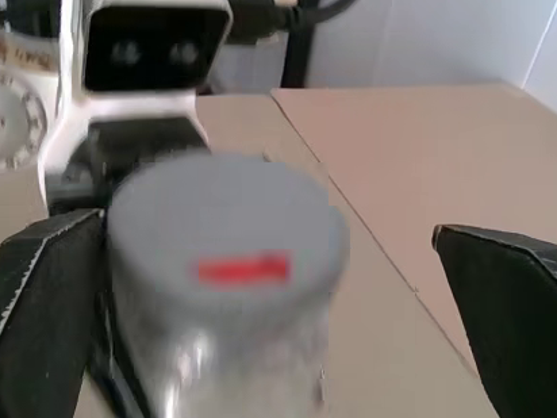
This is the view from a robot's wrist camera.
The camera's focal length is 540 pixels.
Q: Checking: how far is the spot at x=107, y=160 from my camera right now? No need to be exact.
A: 0.15 m or so.
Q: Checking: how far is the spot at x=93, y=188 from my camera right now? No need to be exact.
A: 0.15 m or so.
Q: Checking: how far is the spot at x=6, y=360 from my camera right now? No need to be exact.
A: 0.06 m or so.
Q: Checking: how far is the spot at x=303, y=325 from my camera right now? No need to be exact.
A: 0.09 m or so.
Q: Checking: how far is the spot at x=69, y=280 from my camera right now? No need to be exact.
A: 0.08 m or so.
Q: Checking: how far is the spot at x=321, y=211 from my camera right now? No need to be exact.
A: 0.10 m or so.
